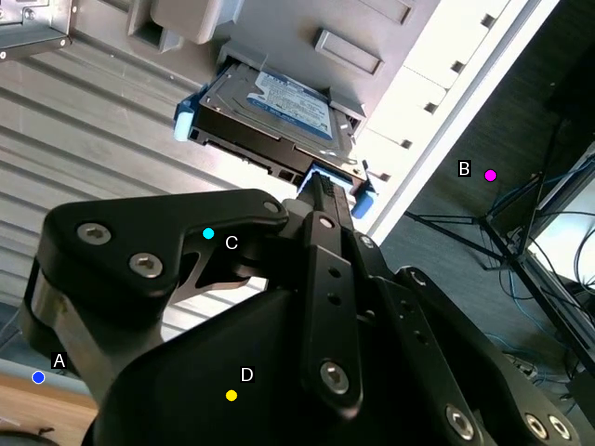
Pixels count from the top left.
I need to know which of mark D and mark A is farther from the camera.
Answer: mark A
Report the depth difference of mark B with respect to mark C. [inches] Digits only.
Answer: 45.0
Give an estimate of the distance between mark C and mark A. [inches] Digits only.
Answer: 39.2
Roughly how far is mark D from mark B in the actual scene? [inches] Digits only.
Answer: 53.6
